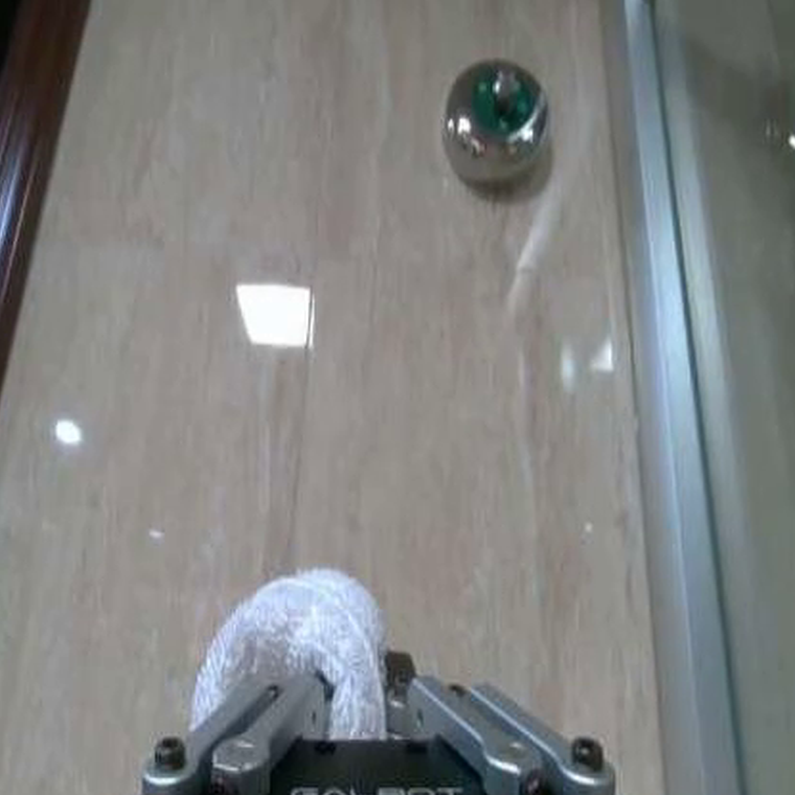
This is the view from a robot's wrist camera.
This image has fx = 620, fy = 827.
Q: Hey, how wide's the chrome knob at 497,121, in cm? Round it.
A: Roughly 8 cm
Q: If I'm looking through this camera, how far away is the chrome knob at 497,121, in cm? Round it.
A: Roughly 51 cm
